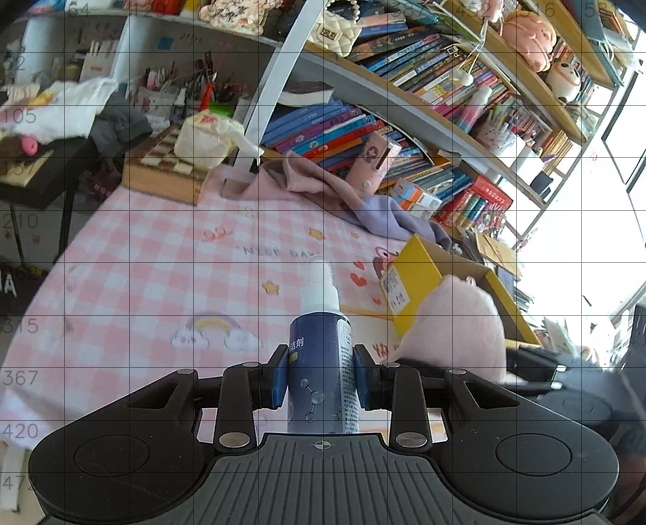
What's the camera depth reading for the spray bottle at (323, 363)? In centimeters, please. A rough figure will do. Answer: about 12 cm
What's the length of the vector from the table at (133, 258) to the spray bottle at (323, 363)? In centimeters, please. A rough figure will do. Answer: about 33 cm
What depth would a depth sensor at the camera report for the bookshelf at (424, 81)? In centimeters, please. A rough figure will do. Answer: about 63 cm
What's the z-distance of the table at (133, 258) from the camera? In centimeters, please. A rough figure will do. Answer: about 34 cm
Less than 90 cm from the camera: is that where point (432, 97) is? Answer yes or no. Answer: yes
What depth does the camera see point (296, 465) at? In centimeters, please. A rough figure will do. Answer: about 5 cm
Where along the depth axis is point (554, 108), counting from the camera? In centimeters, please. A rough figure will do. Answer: about 63 cm
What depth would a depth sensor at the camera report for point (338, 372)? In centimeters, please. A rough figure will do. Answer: about 12 cm
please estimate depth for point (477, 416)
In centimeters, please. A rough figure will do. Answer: about 6 cm
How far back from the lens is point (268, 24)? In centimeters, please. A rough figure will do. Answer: about 47 cm
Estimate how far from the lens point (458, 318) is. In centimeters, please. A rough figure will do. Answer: about 18 cm
